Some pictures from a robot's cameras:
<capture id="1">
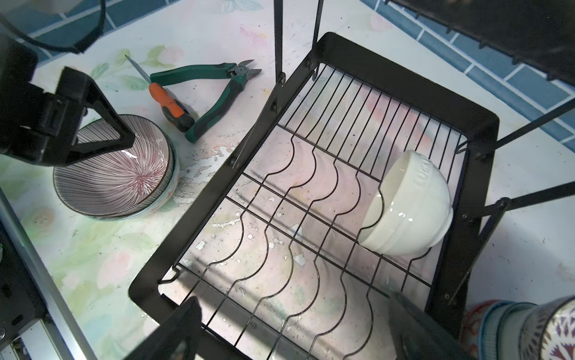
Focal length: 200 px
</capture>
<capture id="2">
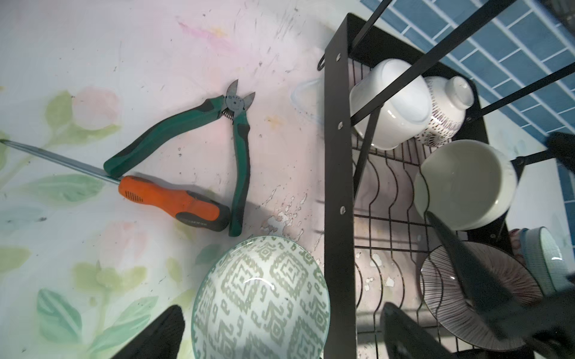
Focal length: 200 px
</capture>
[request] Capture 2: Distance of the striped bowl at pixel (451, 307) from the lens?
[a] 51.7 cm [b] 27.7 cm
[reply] [b]
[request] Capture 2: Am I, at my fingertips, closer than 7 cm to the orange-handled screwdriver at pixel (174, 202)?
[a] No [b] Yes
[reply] [a]
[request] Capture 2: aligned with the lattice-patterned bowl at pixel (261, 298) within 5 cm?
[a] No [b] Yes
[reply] [a]
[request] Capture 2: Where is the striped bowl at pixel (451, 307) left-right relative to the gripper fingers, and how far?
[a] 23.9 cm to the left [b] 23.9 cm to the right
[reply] [b]
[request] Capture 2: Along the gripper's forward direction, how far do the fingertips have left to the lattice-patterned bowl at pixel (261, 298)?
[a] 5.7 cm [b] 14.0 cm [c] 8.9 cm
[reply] [c]
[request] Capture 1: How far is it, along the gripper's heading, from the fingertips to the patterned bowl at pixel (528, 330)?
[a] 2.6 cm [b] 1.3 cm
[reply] [a]
